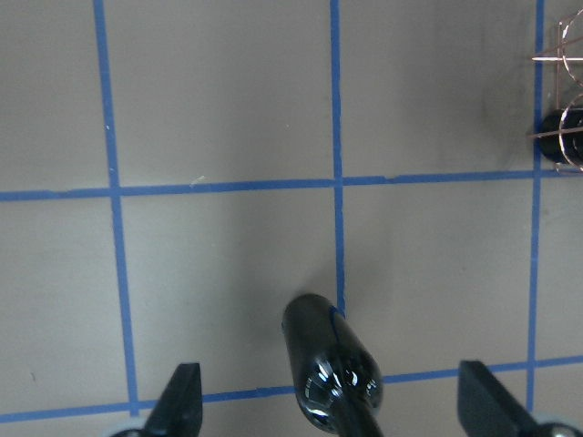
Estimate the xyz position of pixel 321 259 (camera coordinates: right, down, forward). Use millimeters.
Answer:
(29, 48, 481)

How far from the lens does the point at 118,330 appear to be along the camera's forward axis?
460 millimetres

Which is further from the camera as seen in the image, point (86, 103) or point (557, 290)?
point (557, 290)

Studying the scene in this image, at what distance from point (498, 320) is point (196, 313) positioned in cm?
36.4

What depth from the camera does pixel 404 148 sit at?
0.48 metres

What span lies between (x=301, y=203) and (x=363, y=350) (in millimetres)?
184

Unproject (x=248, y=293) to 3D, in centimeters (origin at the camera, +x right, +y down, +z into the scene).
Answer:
(-5.3, 8.5, 47.4)

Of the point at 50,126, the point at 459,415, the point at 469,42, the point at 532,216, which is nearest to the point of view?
the point at 459,415

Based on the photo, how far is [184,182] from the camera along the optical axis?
45.2 cm

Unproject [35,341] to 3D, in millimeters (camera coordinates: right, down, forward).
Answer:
(-278, 133, 450)

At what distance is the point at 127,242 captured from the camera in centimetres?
45.1

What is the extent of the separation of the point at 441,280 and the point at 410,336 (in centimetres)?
7.6

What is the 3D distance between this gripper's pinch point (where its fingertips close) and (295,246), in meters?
0.32

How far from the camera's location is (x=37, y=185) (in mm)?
433

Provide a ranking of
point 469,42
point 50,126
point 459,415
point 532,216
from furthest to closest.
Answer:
point 532,216
point 469,42
point 50,126
point 459,415

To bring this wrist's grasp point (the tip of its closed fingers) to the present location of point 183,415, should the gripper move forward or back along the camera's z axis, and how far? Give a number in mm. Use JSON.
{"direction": "back", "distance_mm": 37}

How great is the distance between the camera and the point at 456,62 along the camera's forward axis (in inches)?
18.73

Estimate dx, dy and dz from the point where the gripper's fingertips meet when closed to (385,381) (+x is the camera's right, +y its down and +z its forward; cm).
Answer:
(9.7, 13.8, 34.7)

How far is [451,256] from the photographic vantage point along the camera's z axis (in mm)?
501

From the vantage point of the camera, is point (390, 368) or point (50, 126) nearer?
point (50, 126)

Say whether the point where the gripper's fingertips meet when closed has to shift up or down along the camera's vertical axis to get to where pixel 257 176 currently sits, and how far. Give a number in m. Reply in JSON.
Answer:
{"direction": "up", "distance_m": 0.104}

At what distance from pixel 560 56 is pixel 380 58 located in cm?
21.8

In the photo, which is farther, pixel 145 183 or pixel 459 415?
pixel 145 183

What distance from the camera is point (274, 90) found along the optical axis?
0.45 m

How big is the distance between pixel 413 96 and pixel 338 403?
0.34 m

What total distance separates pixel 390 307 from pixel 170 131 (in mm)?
318

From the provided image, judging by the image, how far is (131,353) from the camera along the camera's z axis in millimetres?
464
